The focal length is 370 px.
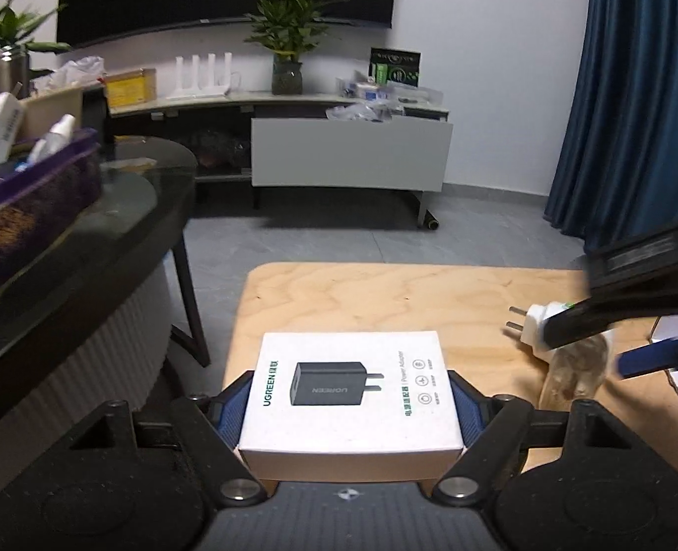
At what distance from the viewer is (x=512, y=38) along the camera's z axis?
121.9cm

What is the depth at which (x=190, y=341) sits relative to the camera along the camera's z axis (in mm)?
693

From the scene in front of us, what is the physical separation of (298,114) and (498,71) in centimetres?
91.4

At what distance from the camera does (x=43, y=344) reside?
16.0 cm

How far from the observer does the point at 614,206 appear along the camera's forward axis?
117.4 cm

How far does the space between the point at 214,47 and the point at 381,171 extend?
83.4 centimetres

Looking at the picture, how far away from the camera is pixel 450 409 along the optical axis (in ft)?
0.343

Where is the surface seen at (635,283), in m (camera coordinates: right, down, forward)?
(0.115, 0.002, 0.111)

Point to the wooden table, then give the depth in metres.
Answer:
(377, 298), 0.302 metres

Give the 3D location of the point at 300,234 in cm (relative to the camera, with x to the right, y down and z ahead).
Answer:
(-12.7, -13.7, 122.2)

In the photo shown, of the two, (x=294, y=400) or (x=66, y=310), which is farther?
(x=66, y=310)

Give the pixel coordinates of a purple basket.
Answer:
(20, 213)

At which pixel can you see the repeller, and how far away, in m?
(574, 352), 0.172 m

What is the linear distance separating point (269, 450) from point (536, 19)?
179.4 cm

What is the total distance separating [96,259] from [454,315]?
0.905 feet

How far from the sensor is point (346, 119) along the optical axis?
1.029 m

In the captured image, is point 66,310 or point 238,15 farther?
point 238,15

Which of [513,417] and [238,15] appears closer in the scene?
[513,417]

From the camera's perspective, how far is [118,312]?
30.5cm

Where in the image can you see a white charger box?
(353,389)

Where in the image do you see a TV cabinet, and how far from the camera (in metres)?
(348, 154), 1.066 metres

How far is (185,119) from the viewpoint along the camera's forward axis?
107.1 centimetres
